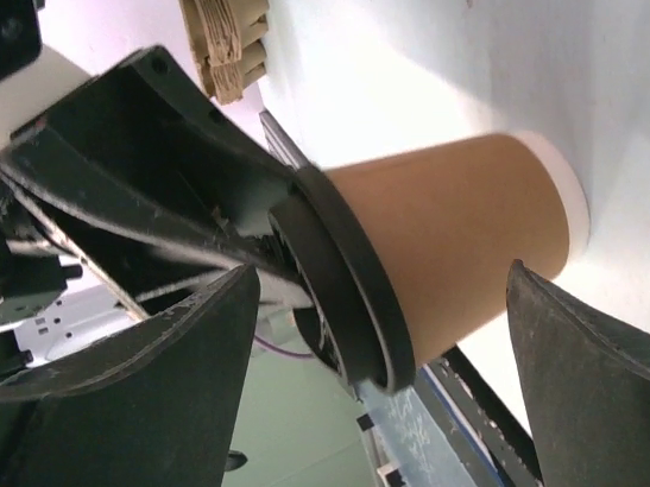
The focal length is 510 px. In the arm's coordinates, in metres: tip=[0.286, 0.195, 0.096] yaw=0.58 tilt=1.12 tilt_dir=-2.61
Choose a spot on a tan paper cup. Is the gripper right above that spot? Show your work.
Tan paper cup: pixel (468, 204)
Spot straight below the gripper: (610, 183)
Offset right in the image ~ -0.017 m
Offset up in the image ~ -0.006 m
Image right, in the arm's axes = (cos(yaw), sin(yaw)) = (cos(0.58), sin(0.58)) = (0.836, 0.548)
Image up, in the arm's axes = (-sin(yaw), cos(yaw)) = (-0.548, 0.836)
Move = offset right * image right + offset up * image up = -0.017 * (0.836, 0.548) + (-0.006) * (-0.548, 0.836) = (-0.011, -0.014) m
Goal = tip + move = (0.286, 0.195) + (-0.011, -0.014) = (0.275, 0.181) m
Distance to move = sqrt((-0.011)**2 + (-0.014)**2) = 0.018 m
Lined up (within 0.02 m)? 0.018 < 0.02, so yes
